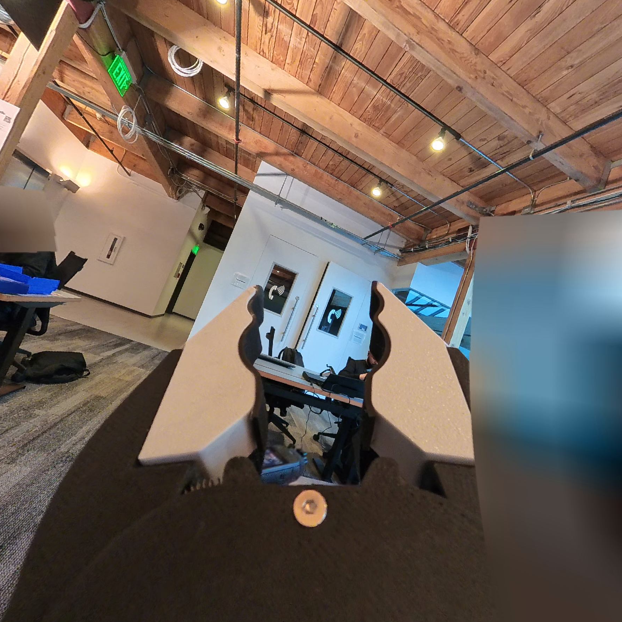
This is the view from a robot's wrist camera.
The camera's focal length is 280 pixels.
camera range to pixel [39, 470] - 1.41m.
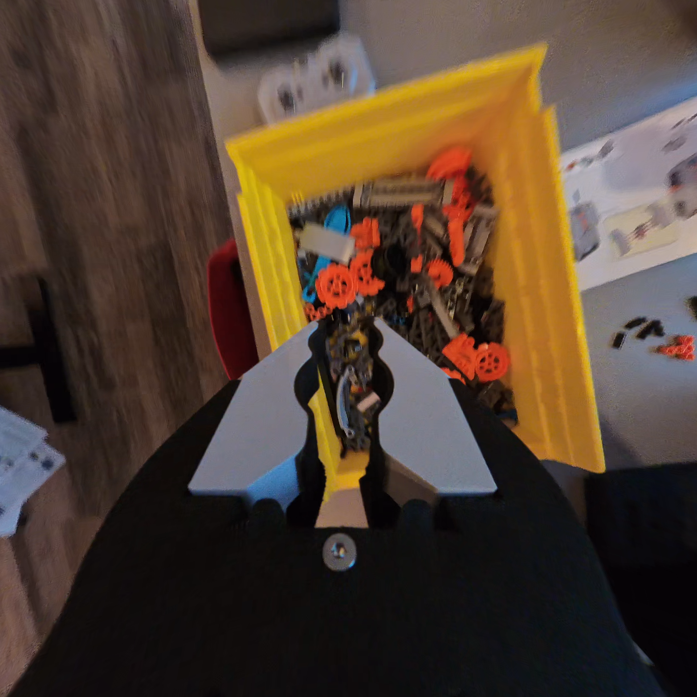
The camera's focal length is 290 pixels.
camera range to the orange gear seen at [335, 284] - 0.28m.
